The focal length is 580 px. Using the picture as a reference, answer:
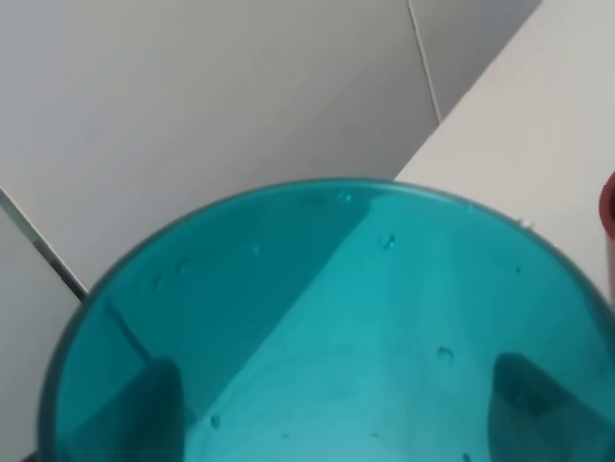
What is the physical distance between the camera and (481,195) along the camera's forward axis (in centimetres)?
38.6

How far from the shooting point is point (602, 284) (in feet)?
0.974

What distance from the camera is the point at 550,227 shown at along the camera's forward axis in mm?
342

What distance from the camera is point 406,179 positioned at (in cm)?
43.1

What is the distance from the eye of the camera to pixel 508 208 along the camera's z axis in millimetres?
368

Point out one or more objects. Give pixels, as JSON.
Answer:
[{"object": "teal cup", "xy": [317, 290]}]

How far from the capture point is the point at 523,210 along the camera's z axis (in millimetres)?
362

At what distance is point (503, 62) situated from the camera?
0.521 meters
